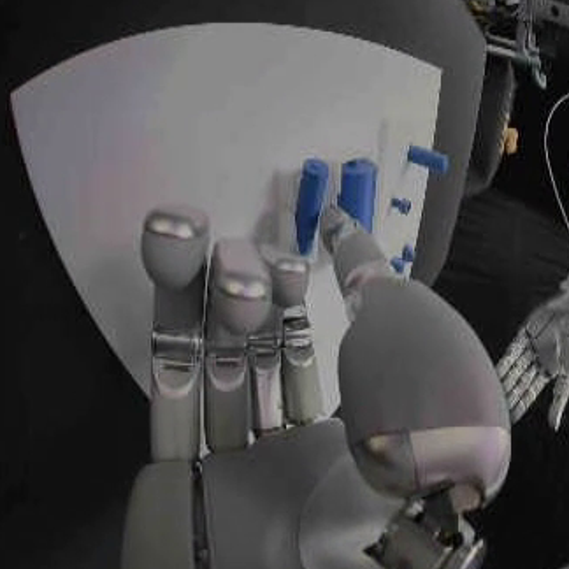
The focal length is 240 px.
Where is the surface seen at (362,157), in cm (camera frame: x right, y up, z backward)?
(6.2, 8.4, -17.6)

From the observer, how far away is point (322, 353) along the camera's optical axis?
0.25 meters

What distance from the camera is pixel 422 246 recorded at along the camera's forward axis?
41.3cm

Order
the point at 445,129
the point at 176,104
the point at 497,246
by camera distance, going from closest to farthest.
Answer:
the point at 176,104 < the point at 445,129 < the point at 497,246

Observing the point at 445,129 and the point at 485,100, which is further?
the point at 485,100

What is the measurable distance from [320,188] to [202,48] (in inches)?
3.39

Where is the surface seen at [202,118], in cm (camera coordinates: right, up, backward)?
(-3.9, 6.1, -9.8)

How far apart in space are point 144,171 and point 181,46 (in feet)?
0.15

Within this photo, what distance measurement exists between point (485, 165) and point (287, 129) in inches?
65.21

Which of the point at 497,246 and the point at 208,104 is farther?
the point at 497,246

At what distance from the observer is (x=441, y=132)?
294mm

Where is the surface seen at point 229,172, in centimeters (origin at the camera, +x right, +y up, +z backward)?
(-2.9, 4.5, -11.6)

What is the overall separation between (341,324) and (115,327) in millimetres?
212

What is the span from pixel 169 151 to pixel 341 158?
0.391ft

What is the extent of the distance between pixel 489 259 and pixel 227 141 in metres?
2.12

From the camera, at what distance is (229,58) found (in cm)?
9.3

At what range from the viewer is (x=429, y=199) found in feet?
1.15

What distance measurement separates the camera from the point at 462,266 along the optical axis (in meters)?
1.39

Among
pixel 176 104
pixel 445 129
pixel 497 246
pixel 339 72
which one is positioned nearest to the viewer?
pixel 176 104

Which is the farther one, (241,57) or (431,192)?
(431,192)

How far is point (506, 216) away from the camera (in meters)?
1.81

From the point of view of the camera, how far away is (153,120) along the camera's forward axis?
0.278 feet

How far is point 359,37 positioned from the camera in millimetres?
136
